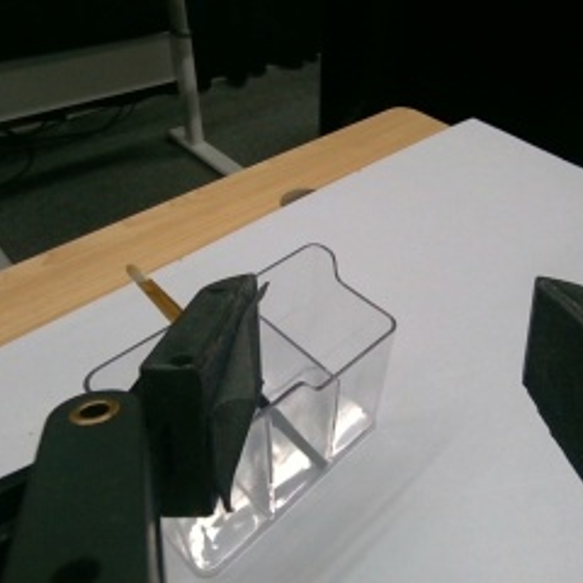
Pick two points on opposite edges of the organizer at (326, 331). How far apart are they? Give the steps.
Actual size ~ 14.4 cm
Edges: (237, 554), (342, 280)
Apparent size = sqrt((342 - 237)**2 + (554 - 280)**2) = 293 px
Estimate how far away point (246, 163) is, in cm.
180.1
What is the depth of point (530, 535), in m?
0.272
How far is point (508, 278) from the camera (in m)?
0.416
